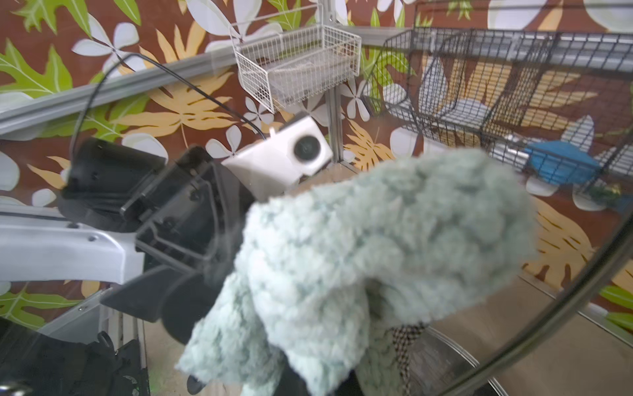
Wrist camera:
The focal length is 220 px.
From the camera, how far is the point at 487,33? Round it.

The point at 487,33 sits about 35 centimetres away.

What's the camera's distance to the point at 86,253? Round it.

The point at 86,253 sits about 20 centimetres away.

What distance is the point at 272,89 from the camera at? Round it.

About 46 centimetres.

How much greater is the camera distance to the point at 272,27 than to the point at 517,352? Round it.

44 centimetres more distance.

